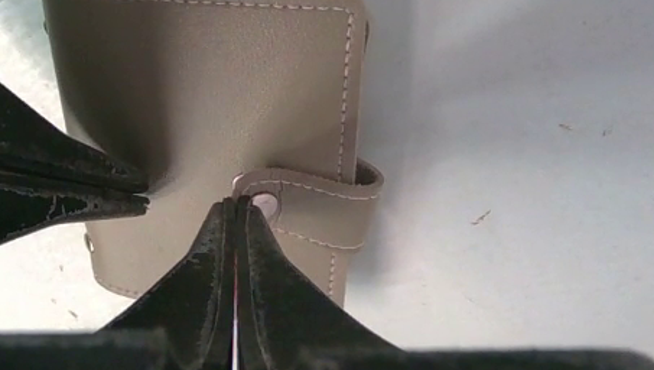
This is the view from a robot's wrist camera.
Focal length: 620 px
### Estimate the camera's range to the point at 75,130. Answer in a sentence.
Along the camera's viewing axis, the point at 75,130 is 155 millimetres out.

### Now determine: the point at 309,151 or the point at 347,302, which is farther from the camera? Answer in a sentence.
In this photo, of the point at 309,151 and the point at 347,302, the more distant one is the point at 347,302.

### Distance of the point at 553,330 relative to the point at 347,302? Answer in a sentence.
As the crow flies, the point at 347,302 to the point at 553,330 is 60 millimetres.

